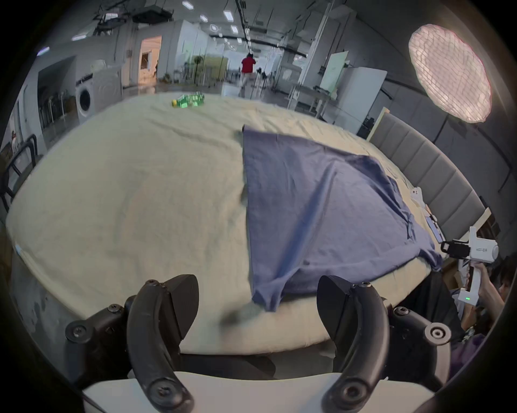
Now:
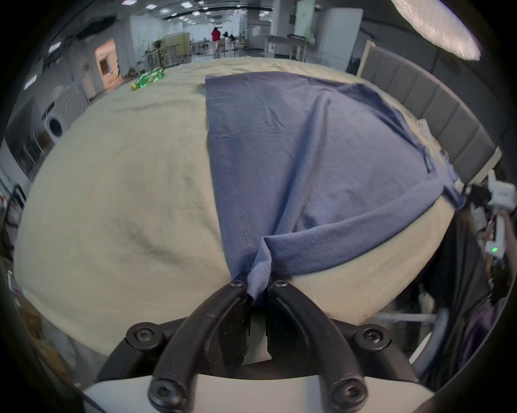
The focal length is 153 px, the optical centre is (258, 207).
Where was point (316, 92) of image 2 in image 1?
[327, 161]
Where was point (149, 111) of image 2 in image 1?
[192, 141]
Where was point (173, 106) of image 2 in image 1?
[214, 147]
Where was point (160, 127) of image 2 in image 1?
[204, 164]
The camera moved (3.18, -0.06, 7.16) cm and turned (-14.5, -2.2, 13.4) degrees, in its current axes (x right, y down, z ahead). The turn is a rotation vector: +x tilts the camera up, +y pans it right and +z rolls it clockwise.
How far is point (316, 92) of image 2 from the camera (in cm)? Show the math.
Match in image 1: (327, 161)
Lens distortion: too large to triangulate
Depth ≈ 27.8 cm
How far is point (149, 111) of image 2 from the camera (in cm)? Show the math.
Match in image 1: (192, 141)
Lens distortion: too large to triangulate
Depth ≈ 21.9 cm
